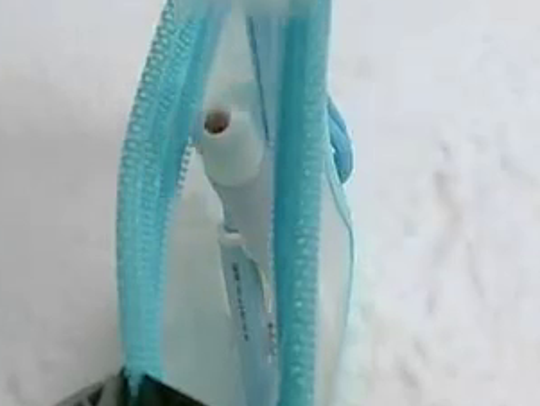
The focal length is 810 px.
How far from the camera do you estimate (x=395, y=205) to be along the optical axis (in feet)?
1.136

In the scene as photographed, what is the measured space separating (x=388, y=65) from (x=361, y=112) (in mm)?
24

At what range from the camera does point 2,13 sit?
0.363m

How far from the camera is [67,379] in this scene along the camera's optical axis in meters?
0.315

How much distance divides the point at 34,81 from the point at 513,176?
0.683 ft

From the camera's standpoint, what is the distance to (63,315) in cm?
32.1

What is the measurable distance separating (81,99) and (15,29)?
47mm

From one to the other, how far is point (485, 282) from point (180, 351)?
12.5 cm

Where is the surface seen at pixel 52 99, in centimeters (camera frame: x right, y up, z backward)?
(-9.6, 4.6, -35.1)

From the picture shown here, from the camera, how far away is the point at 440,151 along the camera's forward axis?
1.158 feet

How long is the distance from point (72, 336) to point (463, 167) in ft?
0.578

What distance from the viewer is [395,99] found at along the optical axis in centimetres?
36.1

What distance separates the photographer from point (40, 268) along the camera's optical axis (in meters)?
0.326

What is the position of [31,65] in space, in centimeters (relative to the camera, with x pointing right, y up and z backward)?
(-10.7, 6.2, -35.6)

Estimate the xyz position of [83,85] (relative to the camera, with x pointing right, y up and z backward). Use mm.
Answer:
(-83, 52, -354)

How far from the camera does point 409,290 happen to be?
0.331 m

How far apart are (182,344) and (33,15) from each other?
164 mm

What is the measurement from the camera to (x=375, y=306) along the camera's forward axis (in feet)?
1.082
